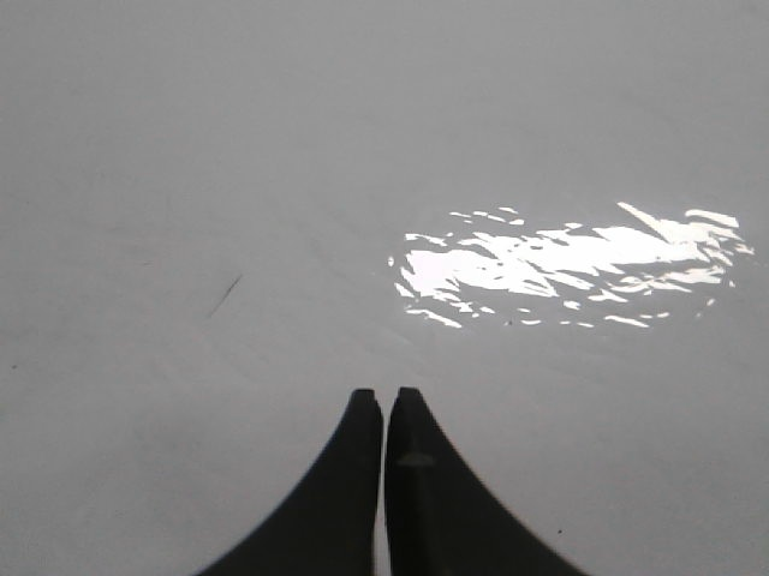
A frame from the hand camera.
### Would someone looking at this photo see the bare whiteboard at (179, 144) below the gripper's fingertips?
No.

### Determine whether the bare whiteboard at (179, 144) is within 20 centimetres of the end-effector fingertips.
Yes.

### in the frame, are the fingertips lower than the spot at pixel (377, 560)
No.

